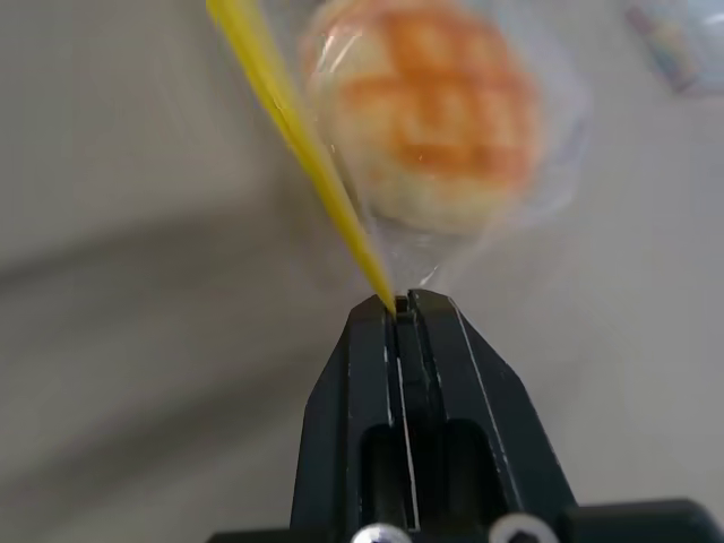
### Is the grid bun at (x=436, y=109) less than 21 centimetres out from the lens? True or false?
true

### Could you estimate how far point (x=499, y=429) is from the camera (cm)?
6.0 centimetres

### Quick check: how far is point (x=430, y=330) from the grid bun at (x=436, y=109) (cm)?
7.9 centimetres

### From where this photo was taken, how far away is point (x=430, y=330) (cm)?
7.5 centimetres

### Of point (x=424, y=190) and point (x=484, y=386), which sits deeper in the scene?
point (x=424, y=190)

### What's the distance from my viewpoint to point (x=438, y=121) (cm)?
12.9 centimetres

